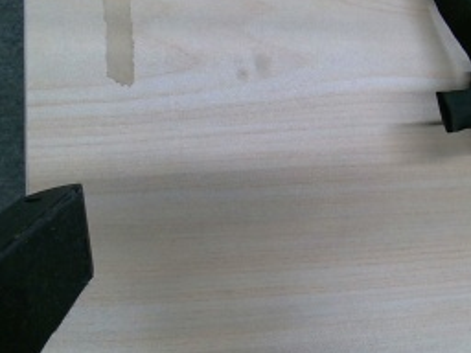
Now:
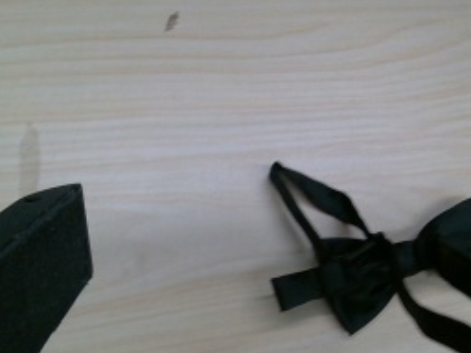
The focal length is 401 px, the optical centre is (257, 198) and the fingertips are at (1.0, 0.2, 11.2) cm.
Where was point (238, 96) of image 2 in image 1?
out of view
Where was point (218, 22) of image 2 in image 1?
out of view
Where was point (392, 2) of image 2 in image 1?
out of view
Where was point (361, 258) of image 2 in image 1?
out of view
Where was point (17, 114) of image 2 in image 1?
out of view
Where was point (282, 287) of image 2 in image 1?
[450, 104]
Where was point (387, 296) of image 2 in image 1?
out of view
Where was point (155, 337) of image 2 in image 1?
[279, 156]
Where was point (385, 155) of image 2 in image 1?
out of view
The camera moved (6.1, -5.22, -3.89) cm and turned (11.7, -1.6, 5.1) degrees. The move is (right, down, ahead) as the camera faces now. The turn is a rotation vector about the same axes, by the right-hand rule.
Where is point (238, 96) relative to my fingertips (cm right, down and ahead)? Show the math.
Match in image 1: out of view, so can't triangulate
Depth by eye ~ 23.8 cm
Right of the camera = (x - centre x) * depth / focal length = (238 - 257) * 23.8 / 401 = -1.1 cm
Down from the camera = (y - centre y) * depth / focal length = (96 - 198) * 23.8 / 401 = -6.1 cm
From the fingertips = (right, down, depth) - fingertips = (-1.1, -6.1, 23.8) - (1.0, 0.2, 11.2) = (-2.1, -6.3, 12.6) cm
Between the fingers? no
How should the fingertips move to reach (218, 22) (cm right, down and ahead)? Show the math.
Match in image 1: out of view, so can't triangulate
Depth by eye ~ 25.3 cm
Right of the camera = (x - centre x) * depth / focal length = (218 - 257) * 25.3 / 401 = -2.5 cm
Down from the camera = (y - centre y) * depth / focal length = (22 - 198) * 25.3 / 401 = -11.1 cm
From the fingertips = (right, down, depth) - fingertips = (-2.5, -11.1, 25.3) - (1.0, 0.2, 11.2) = (-3.5, -11.3, 14.1) cm
Between the fingers? no
